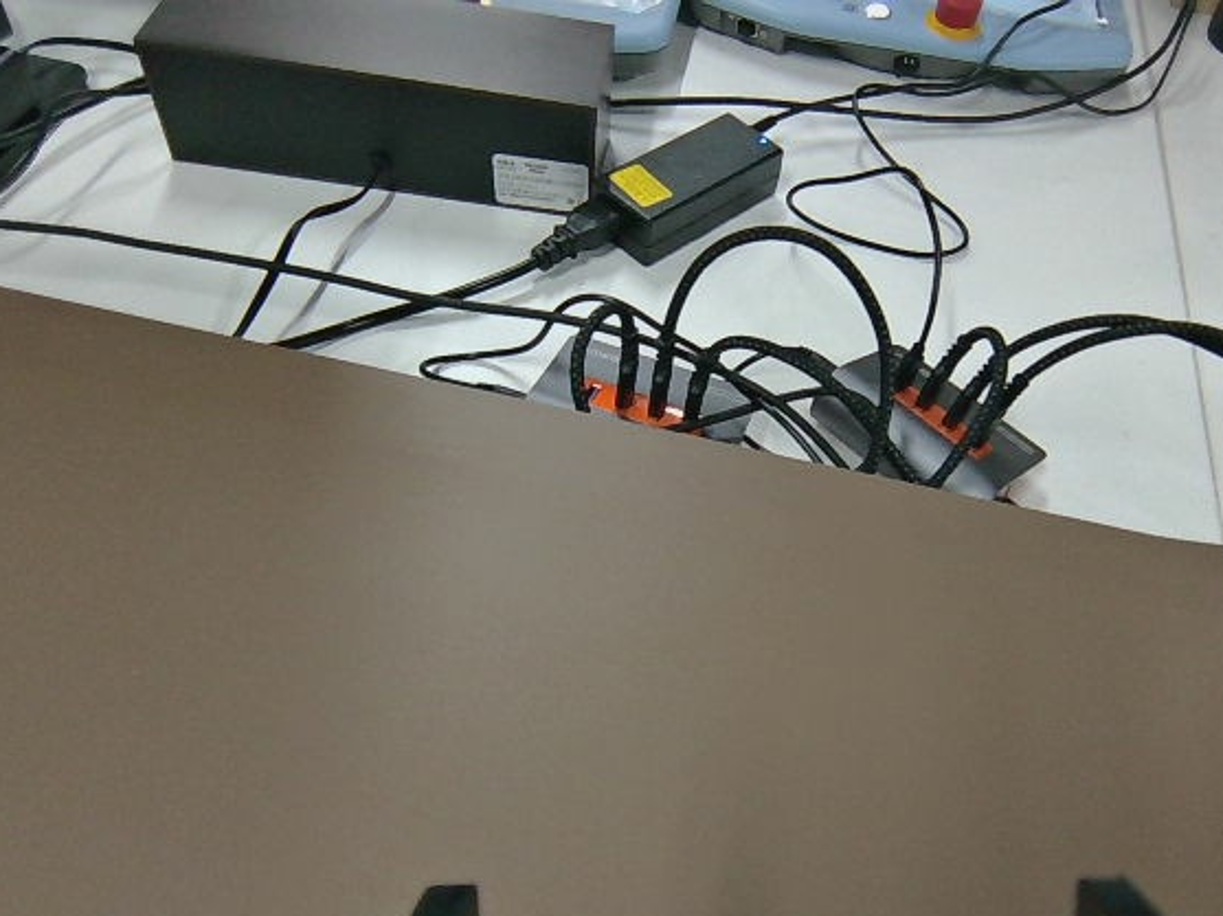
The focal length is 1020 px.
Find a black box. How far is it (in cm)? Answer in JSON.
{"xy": [481, 99], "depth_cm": 48.9}
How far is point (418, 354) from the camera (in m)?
0.472
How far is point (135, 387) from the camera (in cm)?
35.7
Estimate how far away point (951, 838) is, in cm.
30.0
